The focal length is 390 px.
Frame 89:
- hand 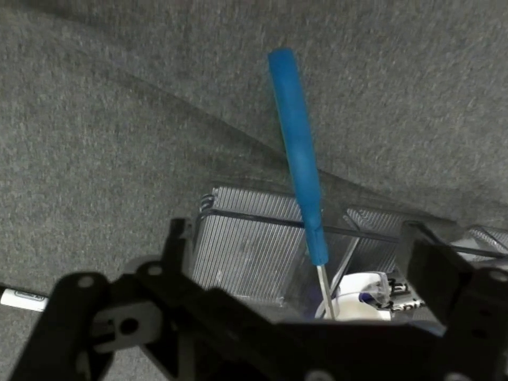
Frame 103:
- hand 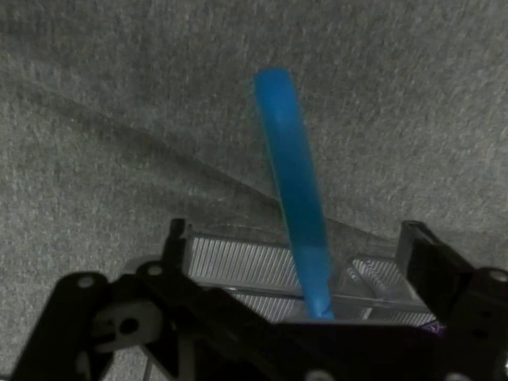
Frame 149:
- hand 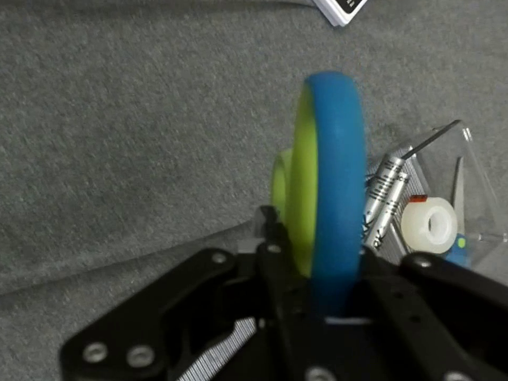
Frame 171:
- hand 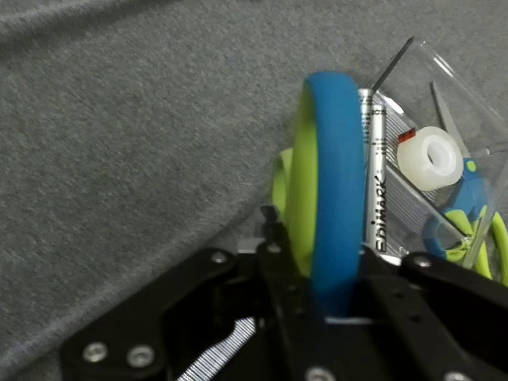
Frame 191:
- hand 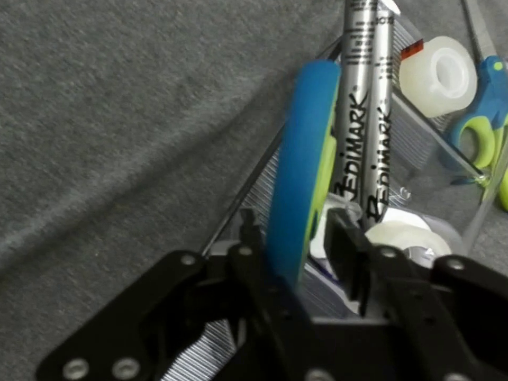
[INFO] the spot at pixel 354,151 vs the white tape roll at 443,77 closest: the spot at pixel 354,151
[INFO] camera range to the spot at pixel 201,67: 221 millimetres
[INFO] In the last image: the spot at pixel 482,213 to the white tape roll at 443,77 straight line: 102 millimetres
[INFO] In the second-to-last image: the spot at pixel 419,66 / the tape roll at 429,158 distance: 106 millimetres
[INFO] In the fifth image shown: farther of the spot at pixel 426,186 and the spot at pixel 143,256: the spot at pixel 426,186
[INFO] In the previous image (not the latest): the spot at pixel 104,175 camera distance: 241 millimetres
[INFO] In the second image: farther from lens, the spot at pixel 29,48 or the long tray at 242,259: the long tray at 242,259
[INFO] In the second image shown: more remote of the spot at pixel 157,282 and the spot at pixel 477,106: the spot at pixel 477,106
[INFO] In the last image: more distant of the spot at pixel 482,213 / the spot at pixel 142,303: the spot at pixel 482,213
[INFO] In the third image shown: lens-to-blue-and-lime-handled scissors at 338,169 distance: 111 millimetres
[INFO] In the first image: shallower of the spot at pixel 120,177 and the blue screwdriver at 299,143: the blue screwdriver at 299,143
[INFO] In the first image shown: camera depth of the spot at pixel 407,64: 259 millimetres
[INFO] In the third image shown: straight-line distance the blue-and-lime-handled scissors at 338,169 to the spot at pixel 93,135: 206 millimetres
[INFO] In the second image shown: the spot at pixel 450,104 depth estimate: 212 millimetres
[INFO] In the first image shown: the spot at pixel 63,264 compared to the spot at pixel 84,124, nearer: the spot at pixel 84,124
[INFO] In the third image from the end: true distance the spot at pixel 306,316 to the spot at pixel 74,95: 235 millimetres
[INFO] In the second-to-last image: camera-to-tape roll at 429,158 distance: 341 millimetres
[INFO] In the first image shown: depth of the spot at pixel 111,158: 264 millimetres
